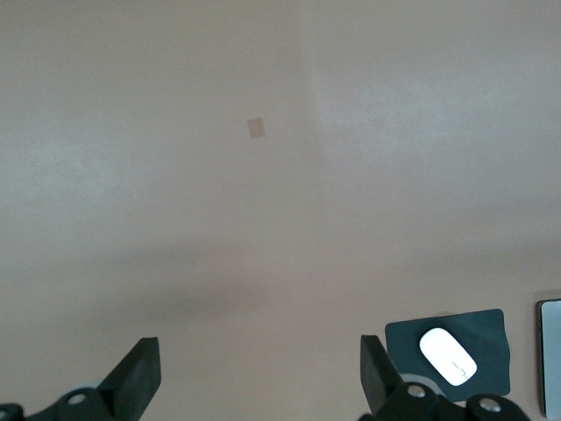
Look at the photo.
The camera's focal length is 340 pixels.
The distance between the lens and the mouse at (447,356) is 22.2 inches.
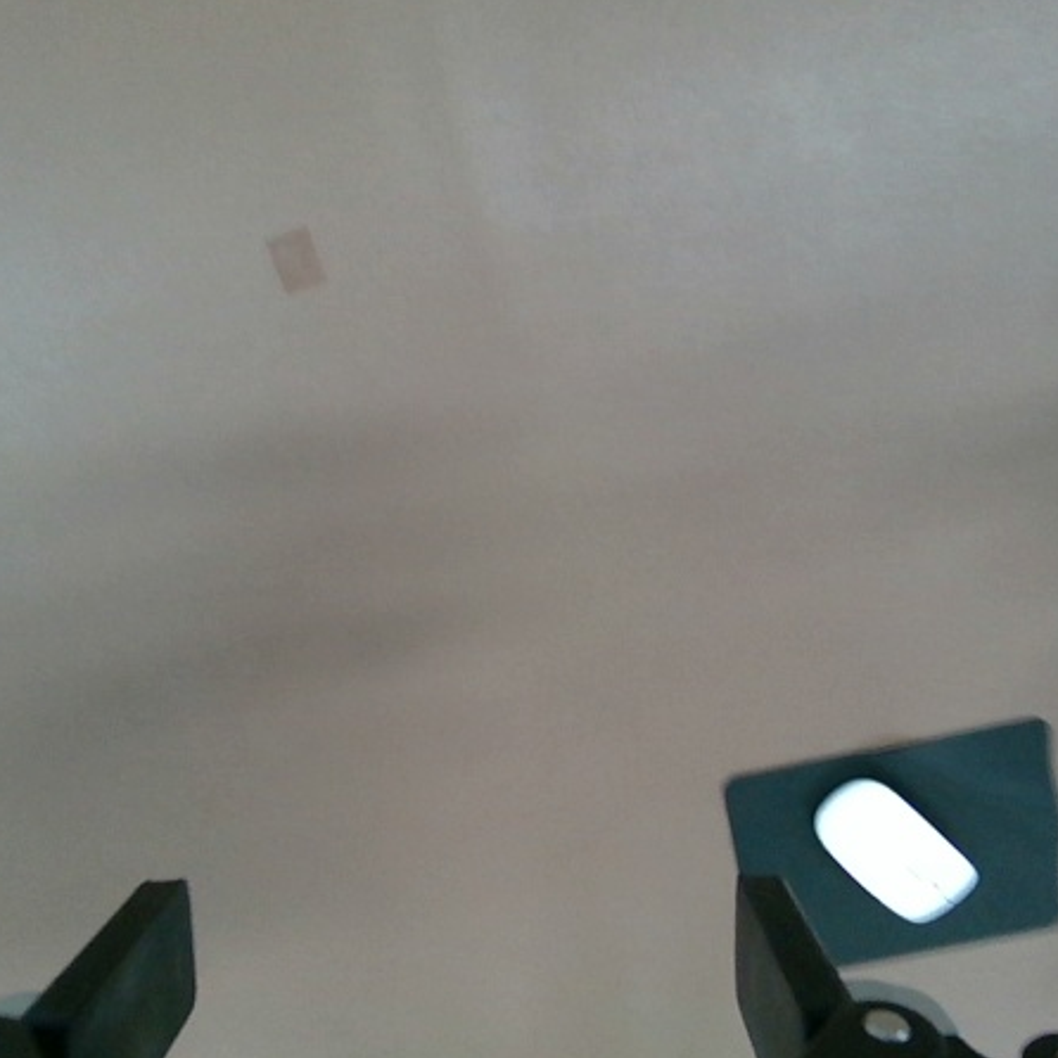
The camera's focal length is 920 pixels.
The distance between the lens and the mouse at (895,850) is 22.1 inches.
